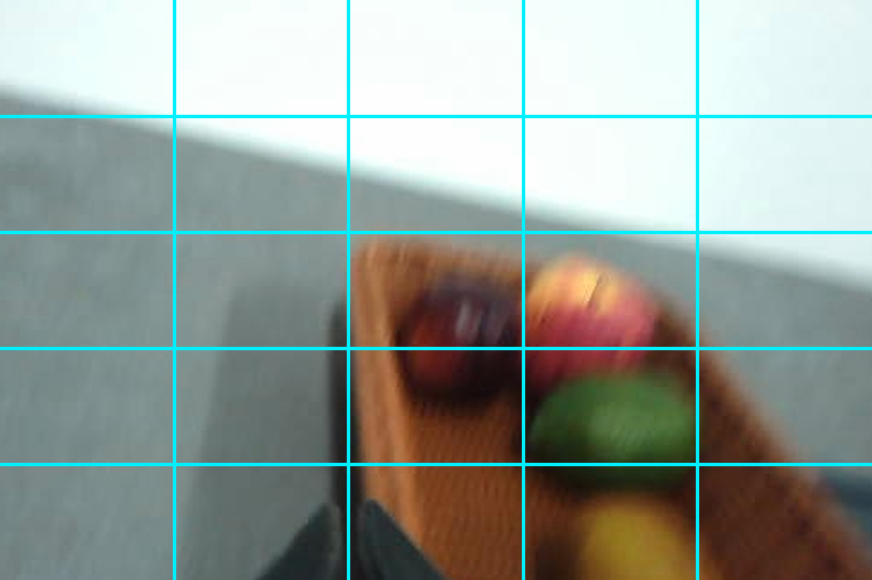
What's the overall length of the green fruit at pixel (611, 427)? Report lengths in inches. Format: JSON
{"value_in": 3.0}

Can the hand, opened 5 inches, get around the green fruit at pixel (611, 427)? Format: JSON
{"value": true}

